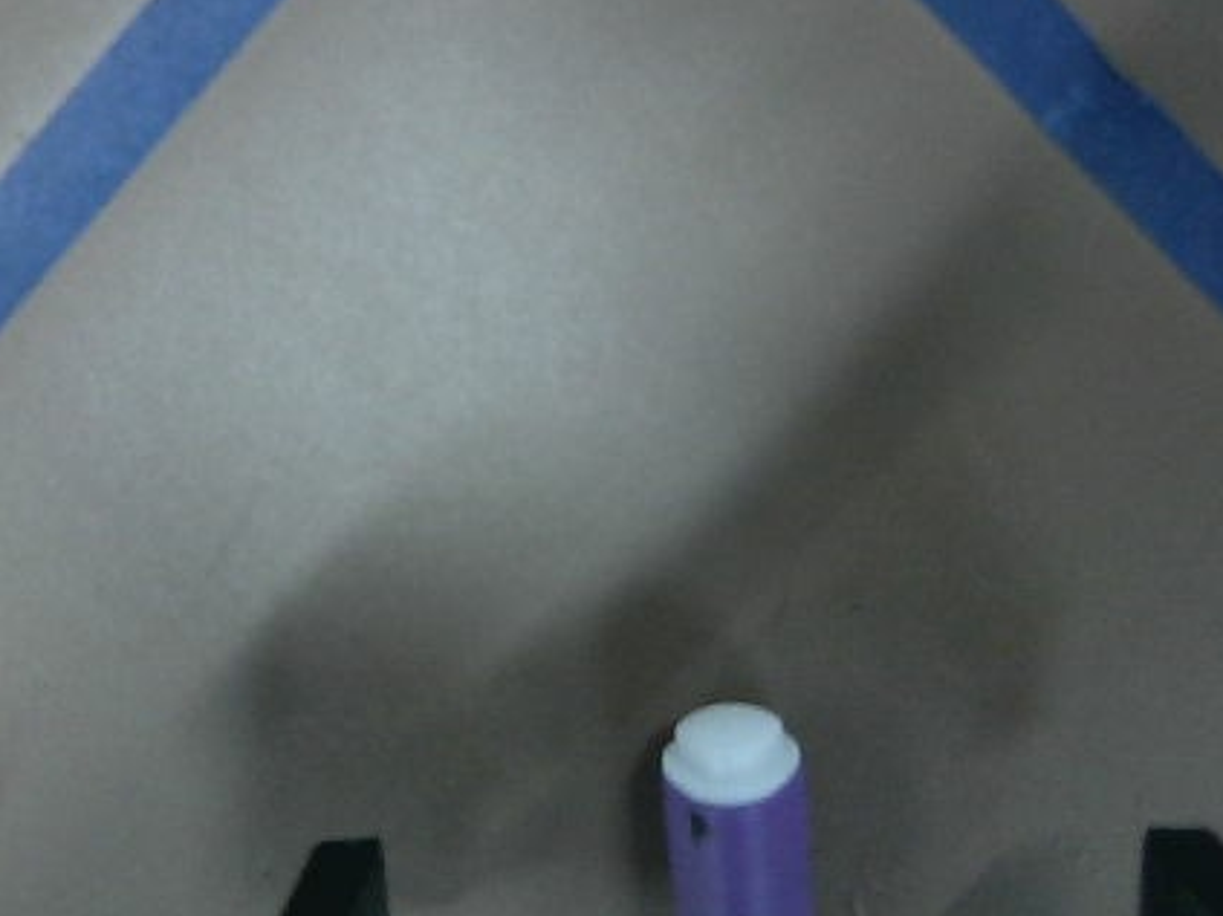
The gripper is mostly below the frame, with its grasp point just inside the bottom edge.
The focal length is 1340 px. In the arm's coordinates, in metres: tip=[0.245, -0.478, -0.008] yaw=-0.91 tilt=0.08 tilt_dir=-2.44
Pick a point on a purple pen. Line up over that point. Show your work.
Purple pen: at (732, 761)
Going straight down, the gripper lands at: (756, 872)
Error right in the picture ≈ -0.002 m
Error up in the picture ≈ 0.020 m
Picture right, in the arm's axes = (cos(yaw), sin(yaw)) = (cos(-0.91), sin(-0.91)) = (0.614, -0.790)
Picture up, in the arm's axes = (-sin(yaw), cos(yaw)) = (0.790, 0.614)
Move = error right × picture right + error up × picture up = -0.002 × (0.614, -0.790) + 0.020 × (0.790, 0.614) = (0.015, 0.014) m
New position = tip + move = (0.245, -0.478) + (0.015, 0.014) = (0.260, -0.464) m
Length of the move = √(0.015² + 0.014²) = 0.021 m
Already lined up (within 0.02 m)? 0.021 ≥ 0.02, so no
